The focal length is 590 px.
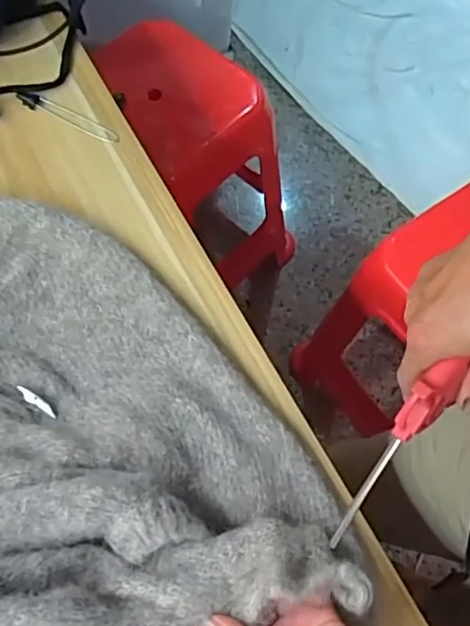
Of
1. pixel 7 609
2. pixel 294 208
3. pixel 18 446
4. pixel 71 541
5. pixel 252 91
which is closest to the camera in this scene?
pixel 7 609

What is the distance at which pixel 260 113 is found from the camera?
3.352ft

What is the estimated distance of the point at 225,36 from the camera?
142.0 cm

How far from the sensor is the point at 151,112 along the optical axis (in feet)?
3.223

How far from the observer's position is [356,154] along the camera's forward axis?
153.3 centimetres

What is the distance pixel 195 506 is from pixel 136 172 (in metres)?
0.372

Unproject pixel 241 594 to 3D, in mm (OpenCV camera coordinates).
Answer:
(5, 205, 429)

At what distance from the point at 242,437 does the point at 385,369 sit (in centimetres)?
85.1

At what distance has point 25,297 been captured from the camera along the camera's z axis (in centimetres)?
57.2

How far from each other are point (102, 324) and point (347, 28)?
1490mm

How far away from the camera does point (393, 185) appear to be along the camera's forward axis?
4.866 ft

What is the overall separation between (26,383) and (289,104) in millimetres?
1272

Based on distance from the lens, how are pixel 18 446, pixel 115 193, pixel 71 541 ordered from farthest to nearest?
pixel 115 193 → pixel 18 446 → pixel 71 541

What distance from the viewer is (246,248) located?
51.42 inches

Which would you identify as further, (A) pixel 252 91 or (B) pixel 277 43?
(B) pixel 277 43

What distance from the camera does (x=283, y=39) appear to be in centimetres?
166.1

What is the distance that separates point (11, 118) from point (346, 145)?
3.424 ft

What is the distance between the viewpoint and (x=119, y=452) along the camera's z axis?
476mm

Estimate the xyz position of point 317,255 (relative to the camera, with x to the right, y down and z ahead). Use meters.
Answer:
(0.199, -0.140, 1.406)

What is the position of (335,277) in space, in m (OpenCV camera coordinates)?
(0.238, -0.085, 1.385)

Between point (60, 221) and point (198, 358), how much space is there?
20.2 centimetres

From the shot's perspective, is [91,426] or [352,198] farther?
[352,198]

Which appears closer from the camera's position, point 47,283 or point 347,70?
point 47,283
